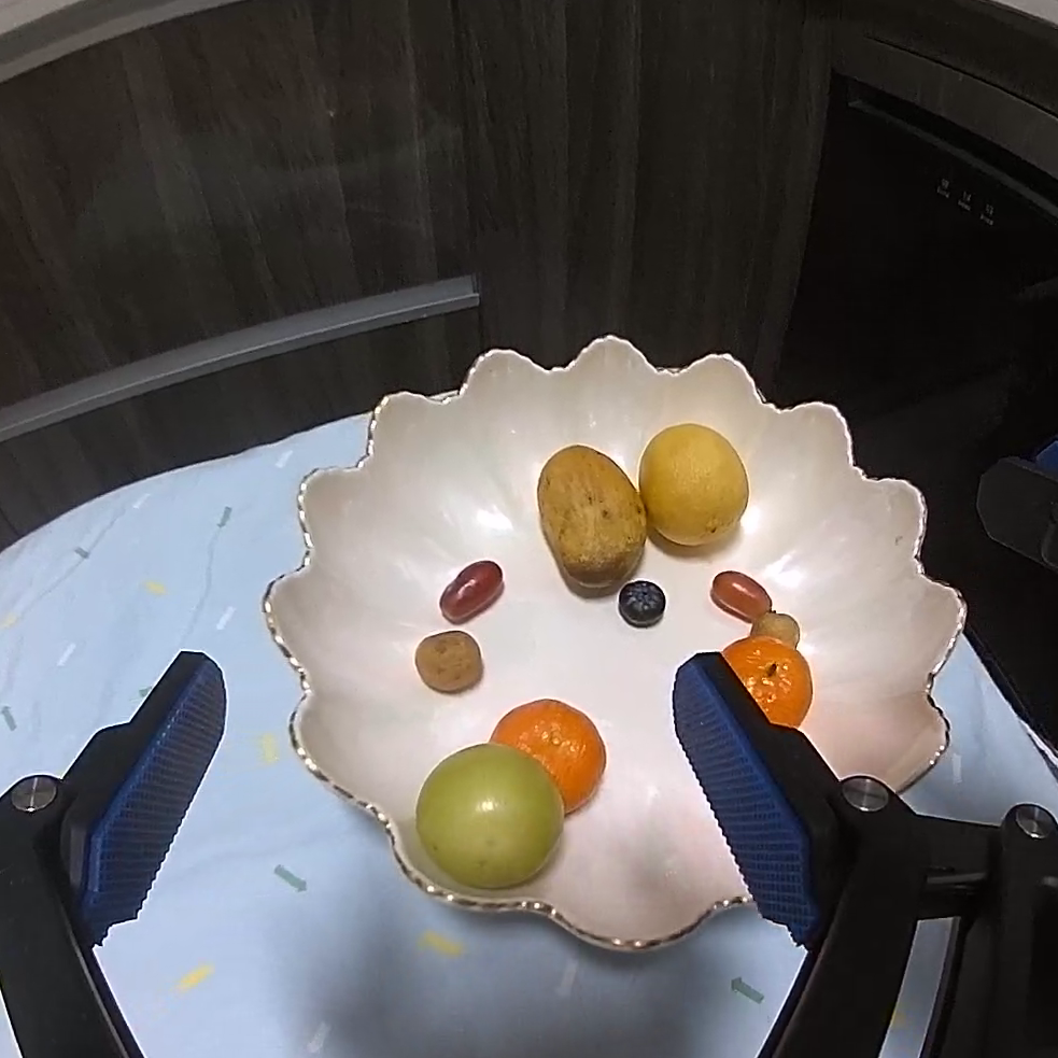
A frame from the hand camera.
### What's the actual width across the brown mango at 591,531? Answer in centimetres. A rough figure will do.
roughly 5 centimetres

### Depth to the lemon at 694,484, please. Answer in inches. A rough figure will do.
roughly 11 inches

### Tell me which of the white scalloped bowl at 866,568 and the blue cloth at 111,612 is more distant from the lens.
the blue cloth

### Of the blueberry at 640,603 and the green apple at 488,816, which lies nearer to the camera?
the green apple

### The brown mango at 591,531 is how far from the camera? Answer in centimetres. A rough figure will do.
roughly 29 centimetres

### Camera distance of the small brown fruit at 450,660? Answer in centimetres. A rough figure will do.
roughly 27 centimetres

